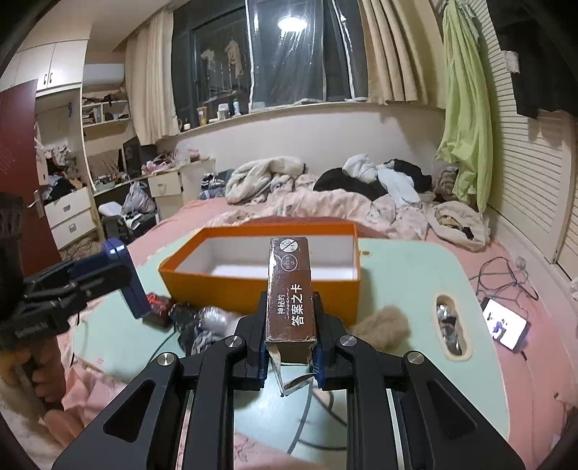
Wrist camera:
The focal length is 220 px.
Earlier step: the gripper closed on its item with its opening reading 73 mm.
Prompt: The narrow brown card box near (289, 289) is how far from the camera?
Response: About 9.2 cm

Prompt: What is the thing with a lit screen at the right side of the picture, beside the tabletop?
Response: It looks like a smartphone with its screen on.

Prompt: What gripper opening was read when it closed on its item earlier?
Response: The gripper opening read 73 mm.

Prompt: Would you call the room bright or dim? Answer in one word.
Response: Bright

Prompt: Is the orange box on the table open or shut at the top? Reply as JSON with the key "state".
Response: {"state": "open"}

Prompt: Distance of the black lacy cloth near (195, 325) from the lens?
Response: About 21.3 cm

